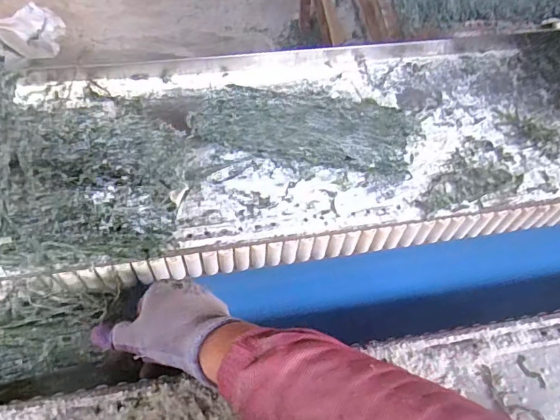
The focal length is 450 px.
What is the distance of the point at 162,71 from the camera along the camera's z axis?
55.9 centimetres

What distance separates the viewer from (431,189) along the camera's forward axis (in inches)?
18.85

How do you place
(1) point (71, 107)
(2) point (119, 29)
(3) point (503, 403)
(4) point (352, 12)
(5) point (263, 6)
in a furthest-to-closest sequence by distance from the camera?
(5) point (263, 6) > (2) point (119, 29) > (4) point (352, 12) > (1) point (71, 107) > (3) point (503, 403)

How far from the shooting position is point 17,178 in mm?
401

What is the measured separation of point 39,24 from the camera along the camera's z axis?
2.05 meters

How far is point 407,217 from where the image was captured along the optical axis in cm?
46.3

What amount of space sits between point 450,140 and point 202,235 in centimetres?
30.6

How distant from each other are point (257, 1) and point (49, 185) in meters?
2.23

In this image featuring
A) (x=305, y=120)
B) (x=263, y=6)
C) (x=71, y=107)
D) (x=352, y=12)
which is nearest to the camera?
(x=305, y=120)

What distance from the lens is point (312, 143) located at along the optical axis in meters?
0.44

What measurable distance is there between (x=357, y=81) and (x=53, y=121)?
0.35m

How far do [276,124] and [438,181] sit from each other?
0.18m

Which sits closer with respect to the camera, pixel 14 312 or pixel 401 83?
pixel 14 312

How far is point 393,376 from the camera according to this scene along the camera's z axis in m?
0.26

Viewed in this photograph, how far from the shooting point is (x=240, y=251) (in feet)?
1.53

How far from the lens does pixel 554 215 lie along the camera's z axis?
516 mm

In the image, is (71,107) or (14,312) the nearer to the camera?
(14,312)

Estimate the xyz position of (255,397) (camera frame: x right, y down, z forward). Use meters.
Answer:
(-0.015, 0.119, 0.284)

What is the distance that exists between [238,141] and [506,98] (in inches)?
13.96

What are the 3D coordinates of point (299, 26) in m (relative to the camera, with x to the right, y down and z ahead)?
(0.093, -0.887, 2.176)

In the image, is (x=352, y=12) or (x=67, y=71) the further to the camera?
(x=352, y=12)

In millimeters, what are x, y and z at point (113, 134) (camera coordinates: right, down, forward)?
(-165, -74, 447)

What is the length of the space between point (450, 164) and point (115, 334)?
1.250 feet
